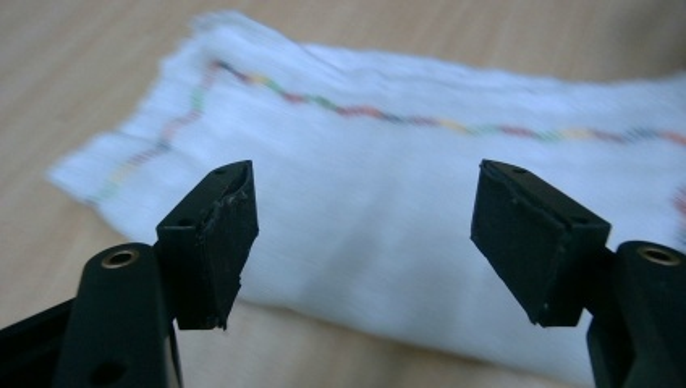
Is the point at (460, 178) nearer than 32 cm to the camera or not? Yes.
For this image, determine the depth of the folded white cloth at (389, 219). Approx. 14.9 cm.
In terms of distance to the camera, which is greater: the point at (303, 209) or the point at (482, 16)? The point at (482, 16).
Tell me the distance between the camera and the point at (240, 75). Approx. 19.8 cm.
